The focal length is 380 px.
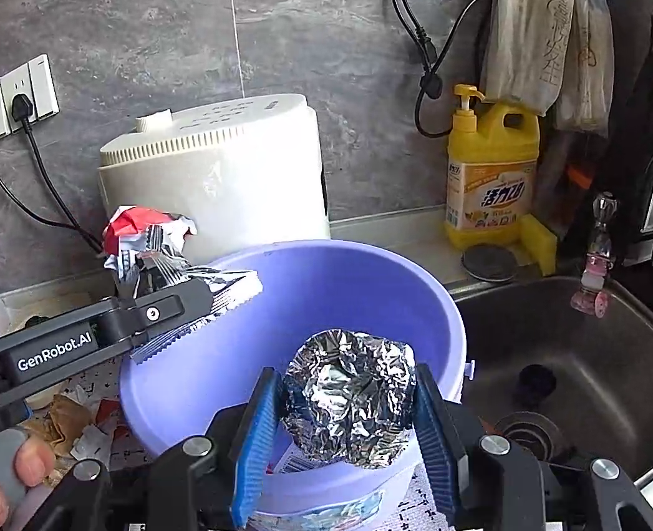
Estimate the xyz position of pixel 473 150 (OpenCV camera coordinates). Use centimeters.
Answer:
(19.4, -15.3, 46.6)

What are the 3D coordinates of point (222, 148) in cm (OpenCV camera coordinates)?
(-7.3, -8.2, 25.5)

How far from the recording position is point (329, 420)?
0.348 ft

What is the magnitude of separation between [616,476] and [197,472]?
0.09 m

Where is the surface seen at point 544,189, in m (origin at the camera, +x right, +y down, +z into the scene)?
(0.351, -0.124, 0.540)

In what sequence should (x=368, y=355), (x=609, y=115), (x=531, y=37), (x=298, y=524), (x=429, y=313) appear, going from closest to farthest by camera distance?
(x=368, y=355) → (x=298, y=524) → (x=429, y=313) → (x=531, y=37) → (x=609, y=115)

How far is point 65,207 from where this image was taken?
458 millimetres

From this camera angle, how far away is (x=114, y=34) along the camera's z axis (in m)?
0.37

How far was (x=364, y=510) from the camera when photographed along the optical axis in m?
0.19

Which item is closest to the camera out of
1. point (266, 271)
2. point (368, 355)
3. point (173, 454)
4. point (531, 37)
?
point (173, 454)

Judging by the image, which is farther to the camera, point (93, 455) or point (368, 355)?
point (93, 455)

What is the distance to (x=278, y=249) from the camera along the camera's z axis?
11.08 inches

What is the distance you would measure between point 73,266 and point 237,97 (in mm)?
361

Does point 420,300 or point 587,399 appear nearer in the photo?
point 420,300

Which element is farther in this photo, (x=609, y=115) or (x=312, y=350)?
(x=609, y=115)

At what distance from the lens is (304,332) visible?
1.019ft

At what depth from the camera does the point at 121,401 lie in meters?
0.17

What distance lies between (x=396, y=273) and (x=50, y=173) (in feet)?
1.64

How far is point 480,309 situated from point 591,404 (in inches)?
9.44

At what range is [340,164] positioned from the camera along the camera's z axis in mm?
522

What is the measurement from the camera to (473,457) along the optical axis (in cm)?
7.3

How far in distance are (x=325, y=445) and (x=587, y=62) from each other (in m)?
0.59

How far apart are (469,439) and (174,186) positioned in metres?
0.26
